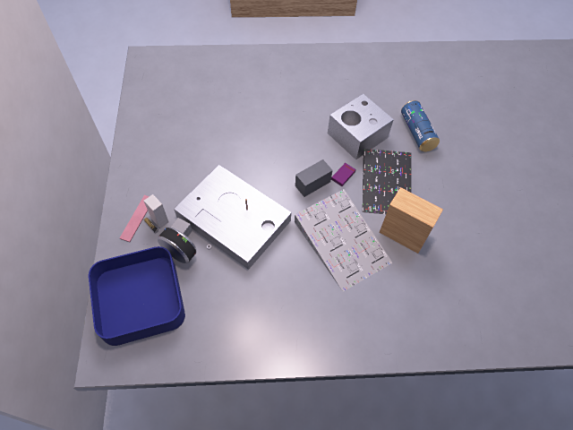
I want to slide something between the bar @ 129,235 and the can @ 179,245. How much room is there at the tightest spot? approx. 8.0 centimeters
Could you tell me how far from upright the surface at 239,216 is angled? approx. 90 deg
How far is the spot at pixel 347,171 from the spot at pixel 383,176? approx. 8.7 centimeters
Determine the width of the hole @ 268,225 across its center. approx. 3.0 centimeters
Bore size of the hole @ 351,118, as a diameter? approx. 5.0 centimeters
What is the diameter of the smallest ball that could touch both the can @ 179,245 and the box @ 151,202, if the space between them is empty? approx. 3.7 centimeters
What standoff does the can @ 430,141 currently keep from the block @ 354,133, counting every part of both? approx. 5.4 centimeters
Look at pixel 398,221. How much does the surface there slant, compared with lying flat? approx. 90 deg
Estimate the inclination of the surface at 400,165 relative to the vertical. approx. 81 deg
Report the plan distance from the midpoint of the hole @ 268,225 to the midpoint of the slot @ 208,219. approx. 13.5 centimeters
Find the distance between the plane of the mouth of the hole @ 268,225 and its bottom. approx. 1.5 centimeters
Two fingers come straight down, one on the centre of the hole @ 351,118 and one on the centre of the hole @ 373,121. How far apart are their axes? approx. 5.5 centimeters
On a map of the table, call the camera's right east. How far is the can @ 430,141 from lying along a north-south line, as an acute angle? approx. 17 deg
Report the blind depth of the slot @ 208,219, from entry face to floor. approx. 0.4 centimeters
